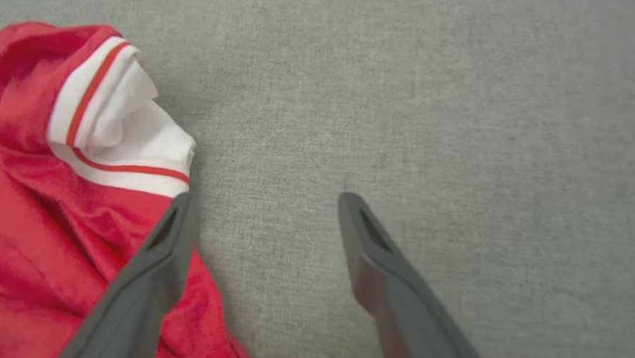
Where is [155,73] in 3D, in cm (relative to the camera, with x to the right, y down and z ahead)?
(-9.6, -6.4, 20.0)

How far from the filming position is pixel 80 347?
5.6 cm

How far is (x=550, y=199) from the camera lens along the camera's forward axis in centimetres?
17.1

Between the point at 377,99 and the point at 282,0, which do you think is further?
the point at 282,0

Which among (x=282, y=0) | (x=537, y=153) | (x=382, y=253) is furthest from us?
(x=282, y=0)

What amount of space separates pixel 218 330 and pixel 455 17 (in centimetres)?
20.8

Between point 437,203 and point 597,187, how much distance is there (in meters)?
0.07

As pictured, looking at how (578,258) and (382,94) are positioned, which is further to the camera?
(382,94)

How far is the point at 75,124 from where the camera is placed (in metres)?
0.14

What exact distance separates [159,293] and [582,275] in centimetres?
16.7

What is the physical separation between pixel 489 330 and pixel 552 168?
8.1 cm

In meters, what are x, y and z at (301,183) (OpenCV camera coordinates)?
(-0.008, 0.002, 0.172)

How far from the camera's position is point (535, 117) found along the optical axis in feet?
0.61

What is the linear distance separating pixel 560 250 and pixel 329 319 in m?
0.10

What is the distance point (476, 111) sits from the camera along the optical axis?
188 mm

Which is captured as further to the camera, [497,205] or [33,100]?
[497,205]

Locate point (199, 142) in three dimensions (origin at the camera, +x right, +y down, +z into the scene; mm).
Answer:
(-62, -19, 180)

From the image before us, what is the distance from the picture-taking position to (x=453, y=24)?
212mm

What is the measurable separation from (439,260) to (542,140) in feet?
0.26

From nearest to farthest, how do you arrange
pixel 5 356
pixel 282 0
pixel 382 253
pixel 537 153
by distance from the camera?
pixel 382 253
pixel 5 356
pixel 537 153
pixel 282 0

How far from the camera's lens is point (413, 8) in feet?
0.71

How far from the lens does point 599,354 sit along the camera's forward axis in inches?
5.82

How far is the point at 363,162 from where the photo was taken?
0.18m
